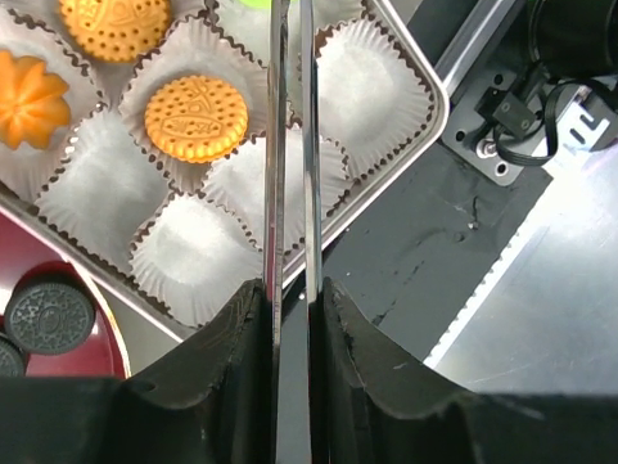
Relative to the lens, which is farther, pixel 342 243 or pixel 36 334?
pixel 342 243

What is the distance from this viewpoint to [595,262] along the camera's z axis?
15.63 inches

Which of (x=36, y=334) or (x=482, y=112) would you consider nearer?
(x=36, y=334)

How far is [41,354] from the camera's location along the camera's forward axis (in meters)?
0.267

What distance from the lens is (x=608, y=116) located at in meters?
0.352

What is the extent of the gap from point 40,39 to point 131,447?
229 millimetres

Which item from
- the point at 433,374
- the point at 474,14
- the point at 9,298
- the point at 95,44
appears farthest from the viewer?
the point at 474,14

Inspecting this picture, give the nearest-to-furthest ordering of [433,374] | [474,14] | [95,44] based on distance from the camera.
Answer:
[433,374], [95,44], [474,14]

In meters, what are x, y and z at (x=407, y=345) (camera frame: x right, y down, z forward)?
(0.070, 0.081, 0.361)

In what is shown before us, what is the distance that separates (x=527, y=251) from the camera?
370mm

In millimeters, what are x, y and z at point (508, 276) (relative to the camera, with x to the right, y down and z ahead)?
(146, 33, 373)

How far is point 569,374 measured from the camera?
0.427 m

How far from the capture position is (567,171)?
357mm

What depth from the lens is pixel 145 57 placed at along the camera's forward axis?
0.228m

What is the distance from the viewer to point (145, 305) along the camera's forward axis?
0.803 ft

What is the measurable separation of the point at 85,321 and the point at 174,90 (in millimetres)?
134

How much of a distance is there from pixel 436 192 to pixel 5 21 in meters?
0.252

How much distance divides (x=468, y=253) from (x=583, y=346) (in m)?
0.160

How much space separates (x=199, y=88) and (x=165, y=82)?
17 mm

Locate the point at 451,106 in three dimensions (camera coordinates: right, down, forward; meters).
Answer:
(0.086, -0.077, 0.307)

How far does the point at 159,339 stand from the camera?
30.5 cm

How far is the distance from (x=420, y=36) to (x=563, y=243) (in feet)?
0.635
